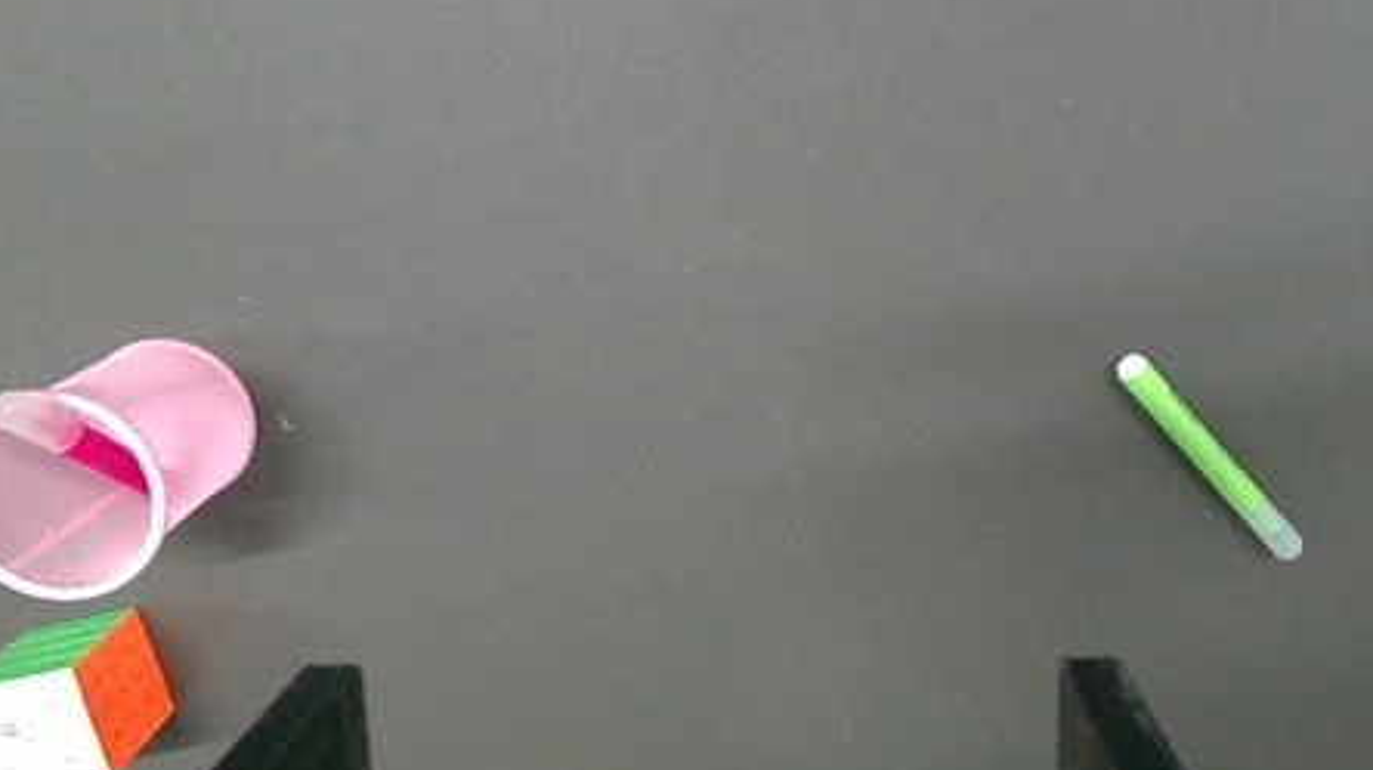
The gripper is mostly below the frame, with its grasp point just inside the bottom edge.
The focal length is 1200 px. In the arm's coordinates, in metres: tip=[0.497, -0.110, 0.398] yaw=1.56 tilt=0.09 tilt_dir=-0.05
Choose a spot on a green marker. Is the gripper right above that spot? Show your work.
Green marker: pixel (1136, 372)
Spot straight below the gripper: (773, 266)
Error right in the image: about 0.168 m
Error up in the image: about -0.051 m
Image right, in the arm's axes = (cos(yaw), sin(yaw)) = (cos(1.56), sin(1.56)) = (0.011, 1.000)
Image up, in the arm's axes = (-sin(yaw), cos(yaw)) = (-1.000, 0.011)
Move = error right * image right + error up * image up = 0.168 * (0.011, 1.000) + (-0.051) * (-1.000, 0.011) = (0.053, 0.167) m
Target = tip + move = (0.497, -0.110) + (0.053, 0.167) = (0.550, 0.057) m
Length of the move = sqrt(0.053^2 + 0.167^2) = 0.175 m
Lined up (within 0.02 m)? 0.175 >= 0.02, so no
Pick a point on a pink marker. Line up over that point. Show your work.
Pink marker: pixel (35, 419)
Spot straight below the gripper: (773, 266)
Error right in the image: about -0.295 m
Error up in the image: about -0.041 m
Image right, in the arm's axes = (cos(yaw), sin(yaw)) = (cos(1.56), sin(1.56)) = (0.011, 1.000)
Image up, in the arm's axes = (-sin(yaw), cos(yaw)) = (-1.000, 0.011)
Move = error right * image right + error up * image up = -0.295 * (0.011, 1.000) + (-0.041) * (-1.000, 0.011) = (0.038, -0.295) m
Target = tip + move = (0.497, -0.110) + (0.038, -0.295) = (0.535, -0.405) m
Length of the move = sqrt(0.038^2 + (-0.295)^2) = 0.297 m
Lined up before moving (within 0.02 m)? 0.297 >= 0.02, so no
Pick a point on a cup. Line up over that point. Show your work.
Cup: pixel (51, 527)
Spot straight below the gripper: (773, 266)
Error right in the image: about -0.299 m
Error up in the image: about -0.089 m
Image right, in the arm's axes = (cos(yaw), sin(yaw)) = (cos(1.56), sin(1.56)) = (0.011, 1.000)
Image up, in the arm's axes = (-sin(yaw), cos(yaw)) = (-1.000, 0.011)
Move = error right * image right + error up * image up = -0.299 * (0.011, 1.000) + (-0.089) * (-1.000, 0.011) = (0.086, -0.300) m
Target = tip + move = (0.497, -0.110) + (0.086, -0.300) = (0.583, -0.410) m
Length of the move = sqrt(0.086^2 + (-0.300)^2) = 0.312 m
Lined up before moving (within 0.02 m)? 0.312 >= 0.02, so no
